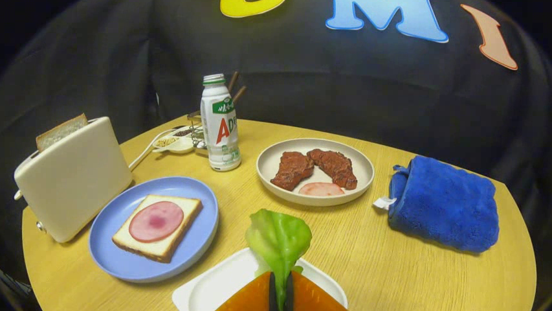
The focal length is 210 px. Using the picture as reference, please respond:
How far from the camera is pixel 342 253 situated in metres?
0.213

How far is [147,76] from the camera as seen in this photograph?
82.7cm

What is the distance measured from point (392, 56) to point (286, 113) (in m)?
0.410

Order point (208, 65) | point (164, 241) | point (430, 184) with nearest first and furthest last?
1. point (164, 241)
2. point (430, 184)
3. point (208, 65)

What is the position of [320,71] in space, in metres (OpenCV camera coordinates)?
(0.132, -0.299, 0.579)

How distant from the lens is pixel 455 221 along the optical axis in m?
0.189

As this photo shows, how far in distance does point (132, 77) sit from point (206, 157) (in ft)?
2.548

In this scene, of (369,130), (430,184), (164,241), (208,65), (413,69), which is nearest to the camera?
(164,241)

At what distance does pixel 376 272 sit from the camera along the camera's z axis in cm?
18.3

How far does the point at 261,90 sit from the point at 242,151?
1.086ft

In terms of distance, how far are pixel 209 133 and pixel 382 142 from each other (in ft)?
1.568

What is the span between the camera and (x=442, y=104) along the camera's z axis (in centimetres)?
42.2

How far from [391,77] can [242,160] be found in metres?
0.476

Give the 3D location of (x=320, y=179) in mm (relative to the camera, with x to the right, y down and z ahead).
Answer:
(76, 46, 353)

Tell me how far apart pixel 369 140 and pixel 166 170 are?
0.553m

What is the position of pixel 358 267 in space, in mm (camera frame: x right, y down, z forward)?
(96, 144, 192)

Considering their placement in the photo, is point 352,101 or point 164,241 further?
point 352,101

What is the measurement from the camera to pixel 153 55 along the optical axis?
808 millimetres

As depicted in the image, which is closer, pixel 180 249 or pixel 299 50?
pixel 180 249

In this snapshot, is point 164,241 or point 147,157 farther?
point 147,157

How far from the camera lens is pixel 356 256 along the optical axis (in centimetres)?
20.8

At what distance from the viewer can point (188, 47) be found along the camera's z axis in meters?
0.749

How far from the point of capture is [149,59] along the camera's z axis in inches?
31.51
